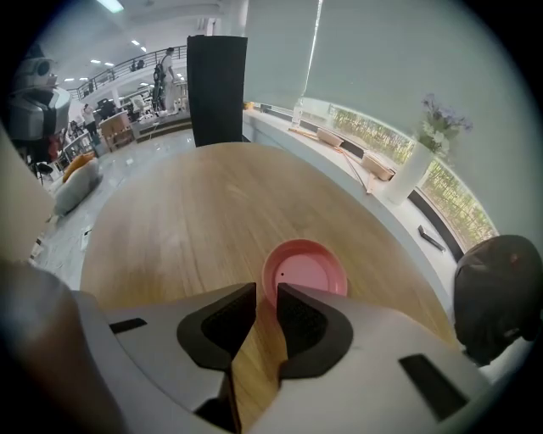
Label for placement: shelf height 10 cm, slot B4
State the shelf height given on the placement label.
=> 10 cm
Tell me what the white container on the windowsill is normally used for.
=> It is a vase, normally used for holding flowers.
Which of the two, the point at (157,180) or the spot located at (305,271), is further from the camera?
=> The point at (157,180).
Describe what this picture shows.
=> A gripper reaches over a wooden table with a round pink dish on it, beside a windowsill with flowers in a large, bright indoor space.
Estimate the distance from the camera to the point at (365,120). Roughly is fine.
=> 552 mm.
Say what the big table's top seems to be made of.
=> The tabletop seems to be made of wood.
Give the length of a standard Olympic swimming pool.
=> 50 metres
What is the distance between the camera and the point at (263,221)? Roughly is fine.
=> 171 mm.
